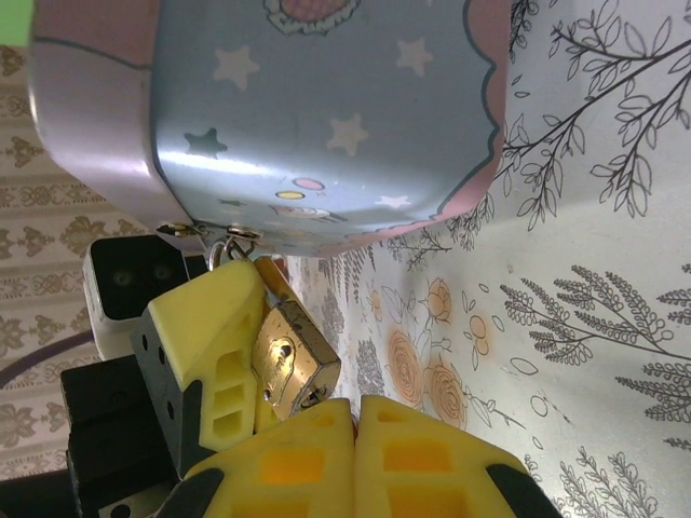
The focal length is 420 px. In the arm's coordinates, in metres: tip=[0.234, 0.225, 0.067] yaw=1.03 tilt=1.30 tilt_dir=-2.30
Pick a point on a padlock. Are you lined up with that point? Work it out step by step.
Padlock: at (296, 366)
Going straight down, the gripper lands at: (561, 378)
Gap right in the picture ~ -0.025 m
Gap up in the picture ~ 0.001 m
Picture right, in the arm's axes = (cos(yaw), sin(yaw)) = (cos(1.03), sin(1.03)) = (0.515, 0.857)
Picture up, in the arm's axes = (-sin(yaw), cos(yaw)) = (-0.857, 0.515)
Move = gap right * picture right + gap up * picture up = -0.025 * (0.515, 0.857) + 0.001 * (-0.857, 0.515) = (-0.014, -0.021) m
Goal = tip + move = (0.234, 0.225) + (-0.014, -0.021) = (0.220, 0.204) m
Length of the move = sqrt((-0.014)**2 + (-0.021)**2) = 0.025 m
Lined up (within 0.02 m)? 0.025 >= 0.02, so no
